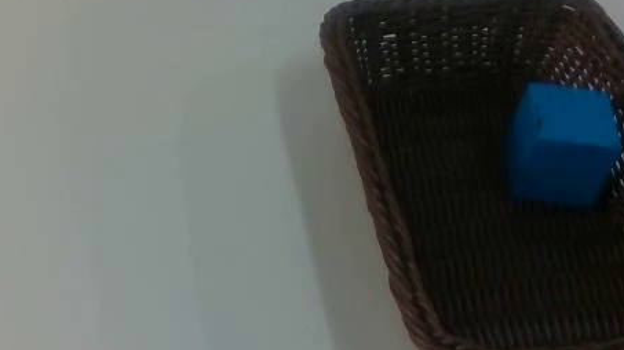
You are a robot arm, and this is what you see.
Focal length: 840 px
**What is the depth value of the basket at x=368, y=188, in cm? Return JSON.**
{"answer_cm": 45.6}

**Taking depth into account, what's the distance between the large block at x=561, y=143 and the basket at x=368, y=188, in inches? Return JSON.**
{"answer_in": 4.7}

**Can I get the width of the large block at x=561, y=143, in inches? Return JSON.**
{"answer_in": 2.7}

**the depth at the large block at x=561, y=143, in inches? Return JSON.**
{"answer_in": 19.1}

